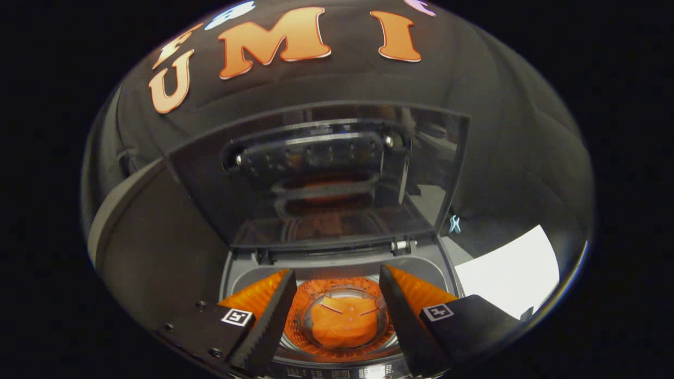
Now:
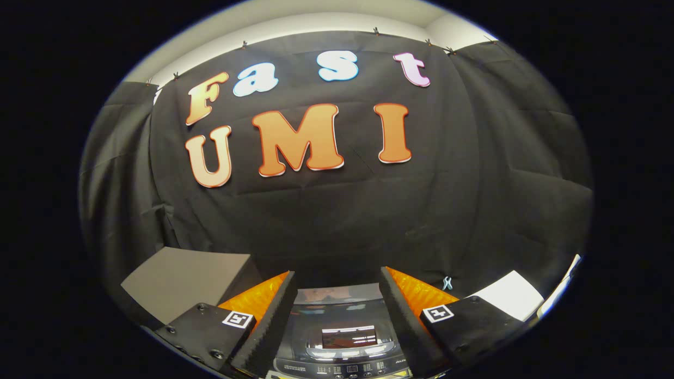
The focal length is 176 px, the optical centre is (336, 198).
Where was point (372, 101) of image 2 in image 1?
[367, 7]
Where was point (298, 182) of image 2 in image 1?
[269, 77]
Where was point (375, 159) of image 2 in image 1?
[374, 52]
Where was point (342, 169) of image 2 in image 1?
[329, 58]
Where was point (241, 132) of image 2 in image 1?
[205, 49]
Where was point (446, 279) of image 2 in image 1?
[454, 218]
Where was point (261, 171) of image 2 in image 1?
[222, 74]
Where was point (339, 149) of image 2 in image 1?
[324, 40]
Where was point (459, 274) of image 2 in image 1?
[468, 215]
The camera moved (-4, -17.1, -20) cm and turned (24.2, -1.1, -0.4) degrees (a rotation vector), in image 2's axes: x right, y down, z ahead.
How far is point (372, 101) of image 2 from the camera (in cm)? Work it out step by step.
In image 1: (367, 7)
Lens distortion: too large to triangulate
Depth ≈ 69.4 cm
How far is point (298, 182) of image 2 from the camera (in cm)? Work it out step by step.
In image 1: (269, 77)
Lens distortion: too large to triangulate
Depth ≈ 76.2 cm
